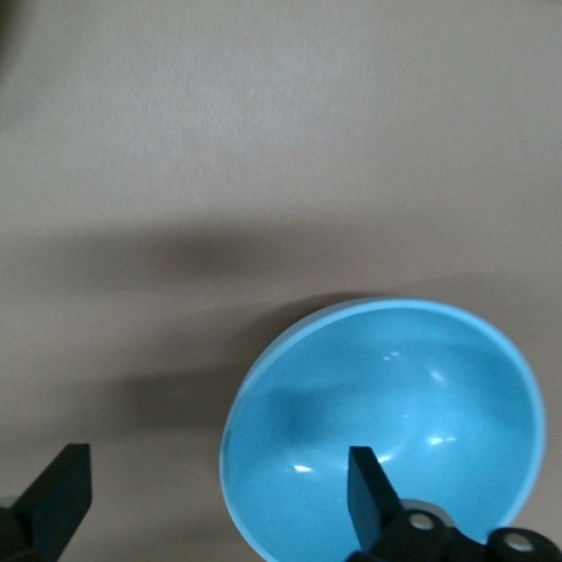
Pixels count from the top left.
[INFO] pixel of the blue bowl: x=386, y=423
